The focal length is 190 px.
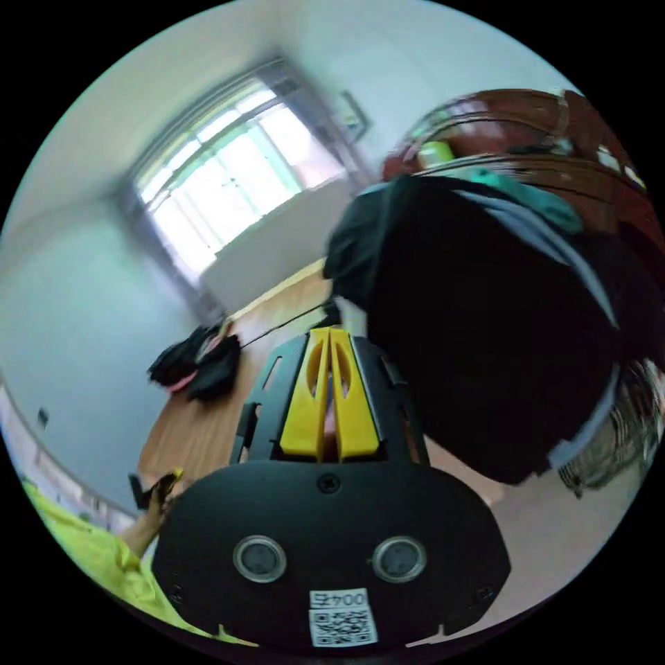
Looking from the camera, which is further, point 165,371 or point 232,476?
point 165,371

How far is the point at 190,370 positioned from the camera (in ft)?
3.118

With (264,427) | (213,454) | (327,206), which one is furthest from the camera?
(327,206)

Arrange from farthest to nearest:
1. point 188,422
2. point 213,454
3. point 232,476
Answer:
point 188,422
point 213,454
point 232,476

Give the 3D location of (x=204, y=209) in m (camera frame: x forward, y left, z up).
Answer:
(1.713, 1.575, 1.567)

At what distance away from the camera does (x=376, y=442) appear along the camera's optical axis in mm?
61

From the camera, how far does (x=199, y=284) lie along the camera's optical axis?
2099 mm

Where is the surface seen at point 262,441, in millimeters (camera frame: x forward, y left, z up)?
(60, 25, -36)

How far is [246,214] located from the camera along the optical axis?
1824 millimetres

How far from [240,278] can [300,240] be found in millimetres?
860

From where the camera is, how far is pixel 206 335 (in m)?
1.060

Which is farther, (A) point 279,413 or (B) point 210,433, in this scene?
(B) point 210,433

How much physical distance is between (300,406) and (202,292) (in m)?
2.754

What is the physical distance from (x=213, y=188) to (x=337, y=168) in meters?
1.446

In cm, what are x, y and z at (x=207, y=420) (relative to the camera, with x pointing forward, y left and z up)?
(70.0, 55.7, -35.4)

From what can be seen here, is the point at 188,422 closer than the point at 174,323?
Yes

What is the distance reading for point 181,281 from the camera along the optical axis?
1983 mm

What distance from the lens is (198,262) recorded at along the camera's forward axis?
2.045 m

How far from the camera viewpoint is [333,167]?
5.365 ft

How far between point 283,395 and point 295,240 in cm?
221.8

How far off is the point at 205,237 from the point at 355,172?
1.923 meters

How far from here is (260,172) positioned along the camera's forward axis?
1568mm

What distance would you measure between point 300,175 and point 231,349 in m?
2.000
